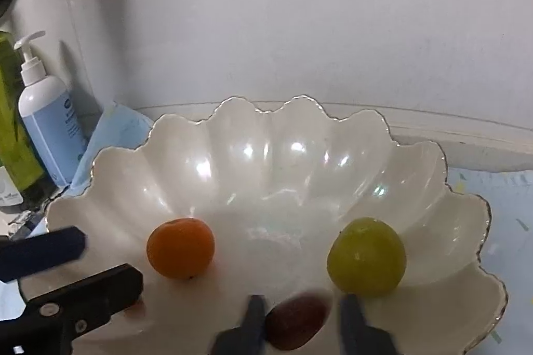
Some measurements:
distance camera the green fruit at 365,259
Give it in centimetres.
about 17.6 centimetres
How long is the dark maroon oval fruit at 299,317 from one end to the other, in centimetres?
about 2.8 centimetres
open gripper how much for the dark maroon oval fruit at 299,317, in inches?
about 0.7 inches
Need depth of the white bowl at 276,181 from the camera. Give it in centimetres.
about 27.2 centimetres
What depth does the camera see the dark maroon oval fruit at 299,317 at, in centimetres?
about 12.0 centimetres
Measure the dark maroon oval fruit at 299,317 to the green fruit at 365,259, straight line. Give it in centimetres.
about 6.8 centimetres
